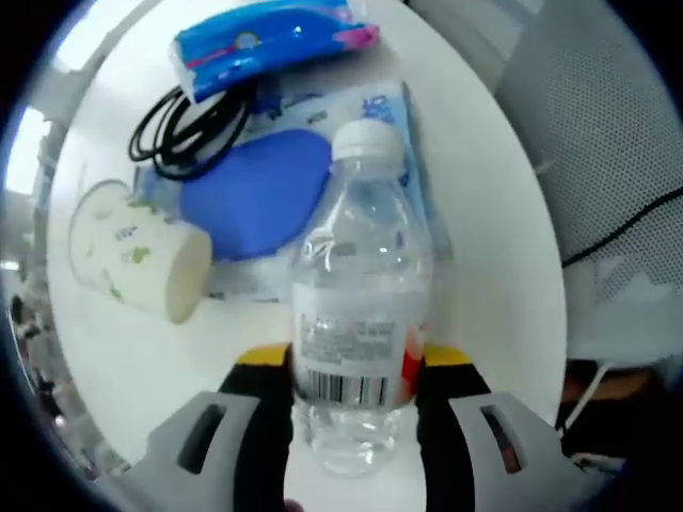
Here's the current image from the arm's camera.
Operator: The point at [451, 320] is further than the point at [360, 235] by how much in m? Roughly is fine.
Robot: Approx. 0.05 metres
Operator: Depth difference? the point at [526, 237] vs. the point at [411, 230]. I need it in m. Roughly is fine.
Robot: Approx. 0.04 metres
Operator: Need to know the nearer one: the point at [414, 365] or the point at [306, 130].
Robot: The point at [414, 365]
Operator: Work out how far the point at [451, 320] is from the point at [526, 237]. I need it in m. Roughly is fine.
Robot: Approx. 0.08 metres
